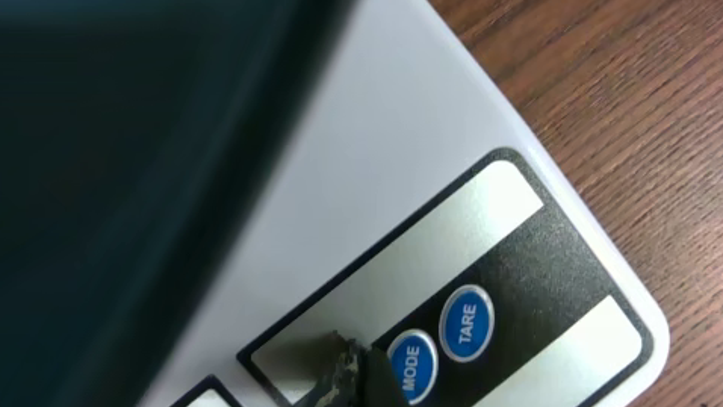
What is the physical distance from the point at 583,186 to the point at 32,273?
0.405 feet

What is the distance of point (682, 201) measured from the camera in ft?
0.39

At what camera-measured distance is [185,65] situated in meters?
0.10

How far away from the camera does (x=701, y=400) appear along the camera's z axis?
0.12 m

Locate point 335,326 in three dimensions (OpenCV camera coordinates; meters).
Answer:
(-0.005, 0.024, 0.098)

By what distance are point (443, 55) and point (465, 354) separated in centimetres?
6.1

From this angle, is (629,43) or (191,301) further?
(629,43)

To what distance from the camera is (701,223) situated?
0.12m

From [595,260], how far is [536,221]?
16 mm

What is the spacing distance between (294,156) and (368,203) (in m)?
0.02

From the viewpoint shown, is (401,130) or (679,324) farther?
(679,324)

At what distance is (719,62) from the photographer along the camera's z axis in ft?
0.39

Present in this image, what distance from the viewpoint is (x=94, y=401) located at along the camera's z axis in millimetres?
99

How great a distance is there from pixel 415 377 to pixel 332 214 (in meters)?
0.04

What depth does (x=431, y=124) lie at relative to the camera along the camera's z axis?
0.320 ft

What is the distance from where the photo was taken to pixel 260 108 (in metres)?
0.10

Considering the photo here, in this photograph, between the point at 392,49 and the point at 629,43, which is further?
the point at 629,43

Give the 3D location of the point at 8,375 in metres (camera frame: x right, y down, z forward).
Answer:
(-0.071, 0.035, 0.099)

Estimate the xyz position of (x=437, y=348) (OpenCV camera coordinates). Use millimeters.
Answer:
(16, 30, 100)

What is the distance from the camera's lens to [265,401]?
0.10 metres

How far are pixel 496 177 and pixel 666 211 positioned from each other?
52mm
